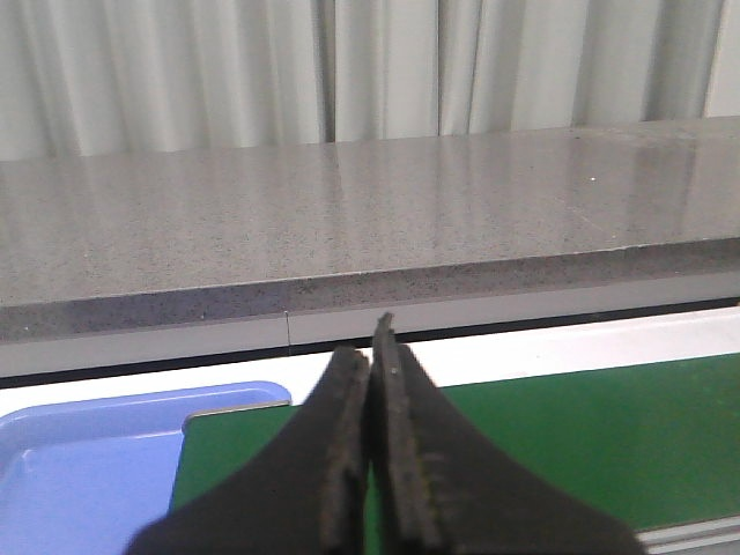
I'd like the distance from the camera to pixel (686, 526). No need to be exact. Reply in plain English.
13 inches, roughly.
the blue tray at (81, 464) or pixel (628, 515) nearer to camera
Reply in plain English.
Pixel (628, 515) is closer to the camera.
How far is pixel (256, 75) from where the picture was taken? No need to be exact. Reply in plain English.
Pixel (256, 75) sits about 44 inches away.
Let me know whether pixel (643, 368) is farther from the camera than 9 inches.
yes
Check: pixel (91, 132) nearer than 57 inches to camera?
yes
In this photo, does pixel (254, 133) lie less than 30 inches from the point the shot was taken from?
no
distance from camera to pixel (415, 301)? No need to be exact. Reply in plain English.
About 24 inches.
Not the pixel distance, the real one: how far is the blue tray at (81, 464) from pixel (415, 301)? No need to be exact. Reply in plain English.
approx 14 inches
